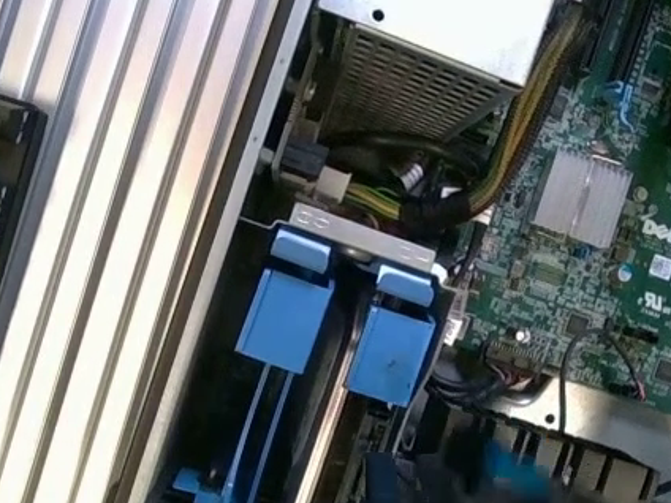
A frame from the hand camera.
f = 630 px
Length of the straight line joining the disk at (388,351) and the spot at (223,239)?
~5.9 cm.
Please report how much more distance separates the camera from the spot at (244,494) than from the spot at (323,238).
~3.4 cm.
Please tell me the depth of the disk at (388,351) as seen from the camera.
~18.4 cm.
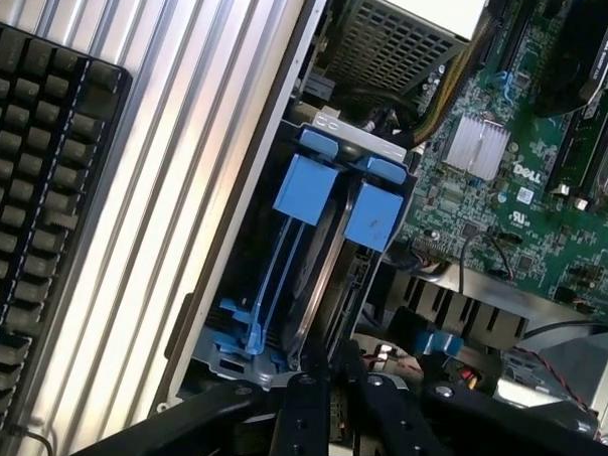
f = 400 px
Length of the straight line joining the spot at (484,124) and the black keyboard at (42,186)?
~34.0 cm.
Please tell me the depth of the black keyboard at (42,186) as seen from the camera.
~28.1 cm.
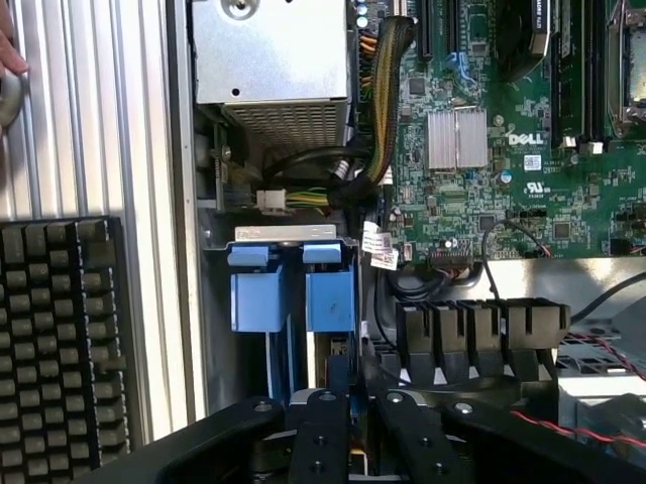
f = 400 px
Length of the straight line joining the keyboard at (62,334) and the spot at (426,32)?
~36.3 cm.
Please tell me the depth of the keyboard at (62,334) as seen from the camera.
~30.7 cm.
